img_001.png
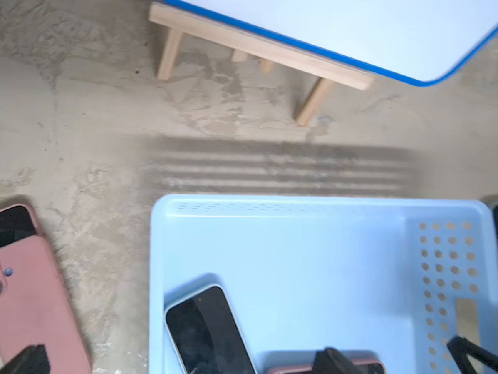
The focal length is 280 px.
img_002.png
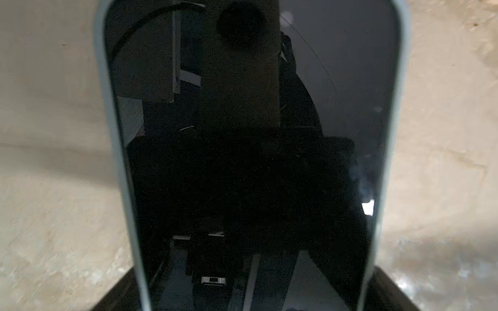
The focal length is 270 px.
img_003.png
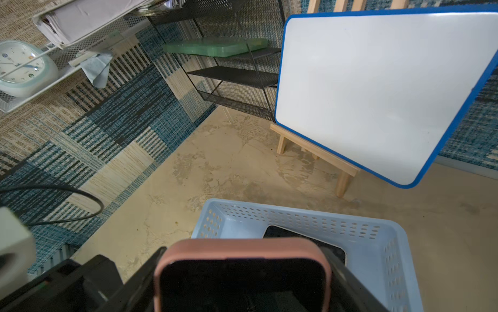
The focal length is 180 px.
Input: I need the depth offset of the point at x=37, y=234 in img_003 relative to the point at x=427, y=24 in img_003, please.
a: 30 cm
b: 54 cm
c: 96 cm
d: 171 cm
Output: a
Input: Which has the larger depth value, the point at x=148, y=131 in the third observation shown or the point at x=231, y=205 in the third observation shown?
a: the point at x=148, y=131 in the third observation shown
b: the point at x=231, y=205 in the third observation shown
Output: a
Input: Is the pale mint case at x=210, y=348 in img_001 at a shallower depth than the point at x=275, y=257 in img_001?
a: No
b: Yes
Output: b
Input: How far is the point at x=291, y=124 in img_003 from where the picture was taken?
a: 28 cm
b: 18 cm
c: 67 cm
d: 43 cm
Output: d
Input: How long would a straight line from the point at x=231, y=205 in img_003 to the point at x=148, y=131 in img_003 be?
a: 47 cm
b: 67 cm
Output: a
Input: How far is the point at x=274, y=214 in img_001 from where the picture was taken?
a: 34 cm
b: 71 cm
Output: a
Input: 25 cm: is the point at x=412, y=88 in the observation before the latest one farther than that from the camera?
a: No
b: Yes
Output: a
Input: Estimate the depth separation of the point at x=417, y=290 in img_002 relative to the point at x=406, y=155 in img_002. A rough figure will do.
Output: 2 cm
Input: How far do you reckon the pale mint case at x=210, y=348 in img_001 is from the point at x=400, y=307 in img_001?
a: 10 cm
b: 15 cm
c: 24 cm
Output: c
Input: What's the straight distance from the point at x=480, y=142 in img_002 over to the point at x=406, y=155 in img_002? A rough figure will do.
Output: 4 cm
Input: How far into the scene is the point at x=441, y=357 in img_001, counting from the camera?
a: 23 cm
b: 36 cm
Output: b
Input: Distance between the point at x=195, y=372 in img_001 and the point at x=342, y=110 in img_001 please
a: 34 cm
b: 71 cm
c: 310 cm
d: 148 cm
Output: a
